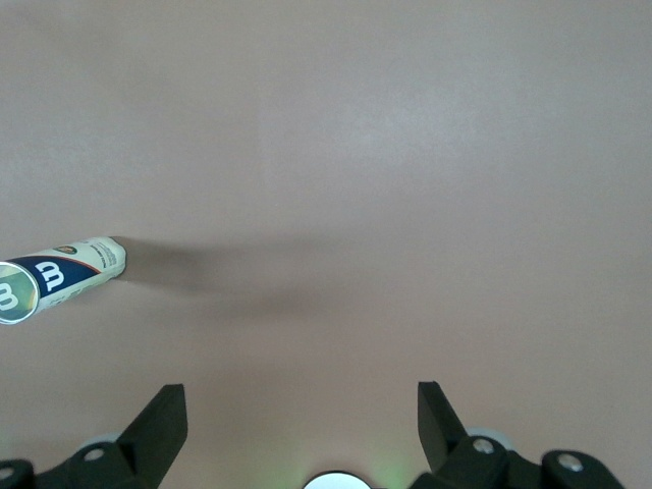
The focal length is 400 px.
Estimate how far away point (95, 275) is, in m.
0.566
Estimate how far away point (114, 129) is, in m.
0.625
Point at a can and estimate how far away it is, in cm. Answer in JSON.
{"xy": [37, 280], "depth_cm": 46.0}
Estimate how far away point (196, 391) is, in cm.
70.1
